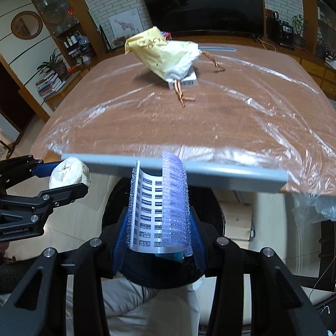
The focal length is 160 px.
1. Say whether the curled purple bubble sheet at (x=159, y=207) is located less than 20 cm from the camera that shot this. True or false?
True.
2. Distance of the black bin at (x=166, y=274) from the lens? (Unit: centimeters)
23.4 cm.
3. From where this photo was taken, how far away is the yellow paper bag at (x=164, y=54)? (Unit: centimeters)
20.6 cm.
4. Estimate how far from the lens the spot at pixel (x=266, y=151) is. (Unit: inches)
6.3 in.
